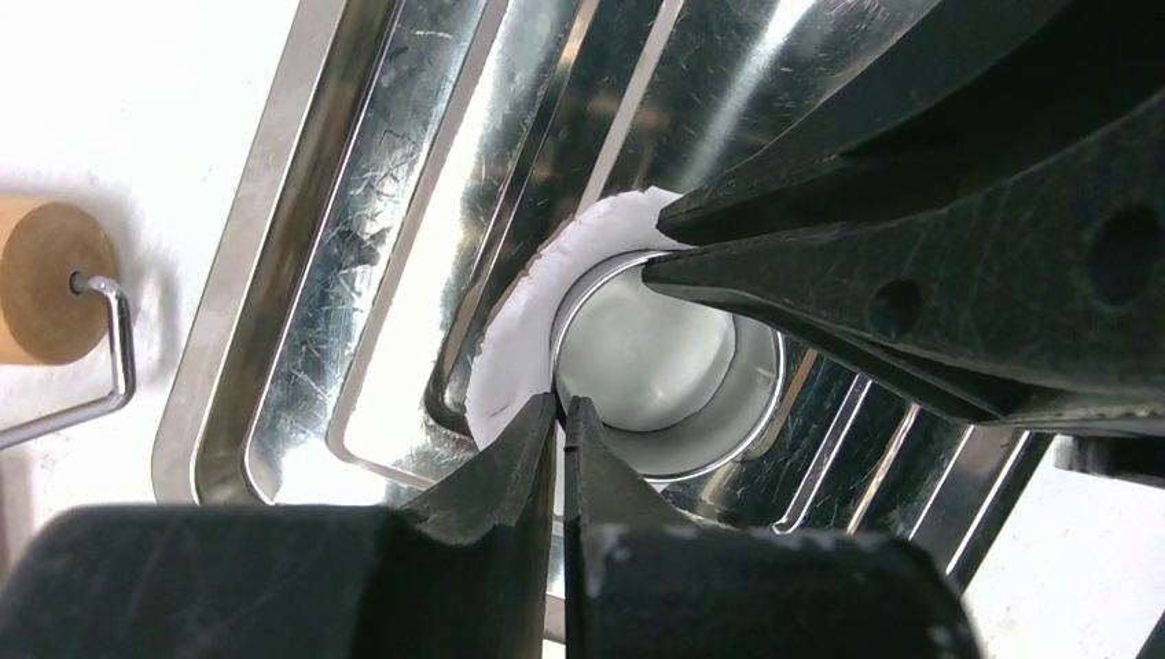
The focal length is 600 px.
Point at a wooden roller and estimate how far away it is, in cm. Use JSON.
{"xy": [54, 246], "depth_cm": 13.8}
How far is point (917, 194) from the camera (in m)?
0.094
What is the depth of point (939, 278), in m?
0.074
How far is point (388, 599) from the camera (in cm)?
3.9
